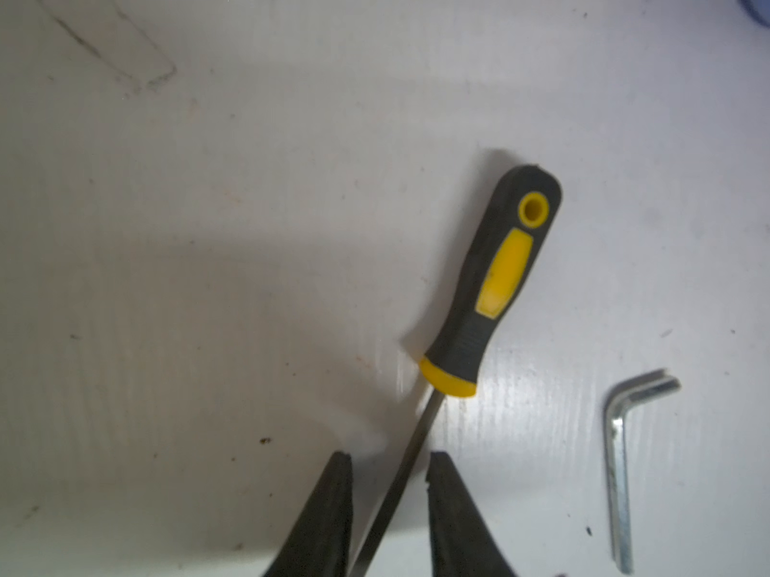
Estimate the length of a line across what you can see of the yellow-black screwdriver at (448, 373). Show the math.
True span ≈ 1.7 cm
Edge pixels: (420, 361), (476, 385)
Span in the image = sqrt((476 - 420)^2 + (385 - 361)^2) = 61 px
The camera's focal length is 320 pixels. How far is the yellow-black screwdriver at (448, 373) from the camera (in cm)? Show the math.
Depth = focal length * true span / span in the image = 320 * 1.7 / 61 = 8.9 cm
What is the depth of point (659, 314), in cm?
10.7
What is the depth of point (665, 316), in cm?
10.8
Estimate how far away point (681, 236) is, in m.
0.104
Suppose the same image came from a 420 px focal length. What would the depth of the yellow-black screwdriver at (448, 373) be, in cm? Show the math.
Depth = focal length * true span / span in the image = 420 * 1.7 / 61 = 11.7 cm
